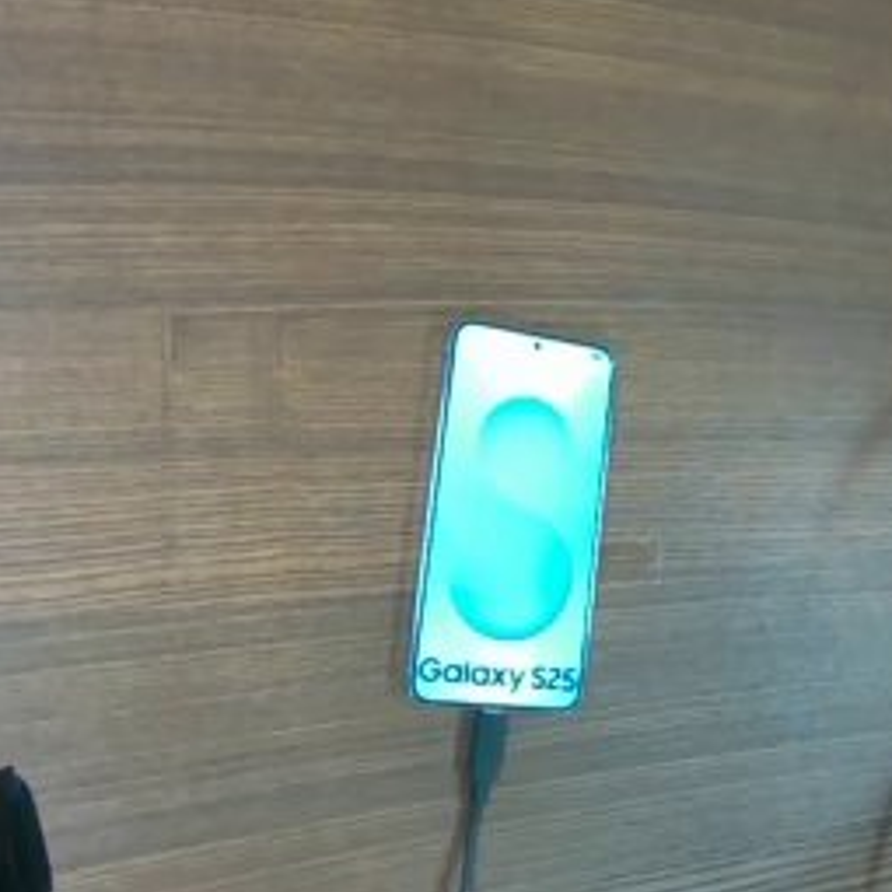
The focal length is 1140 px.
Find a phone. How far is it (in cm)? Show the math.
Location: (526, 414)
Endpoints: (493, 705), (534, 333)
Size in pixels = sqrt((534 - 493)^2 + (705 - 333)^2) = 374 px
True size ≈ 14.5 cm
Depth = focal length * true size / size in pixels = 1140 * 14.5 / 374 = 44.2 cm
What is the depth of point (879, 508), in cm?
52.6
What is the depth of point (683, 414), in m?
0.484
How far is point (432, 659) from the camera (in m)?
0.420
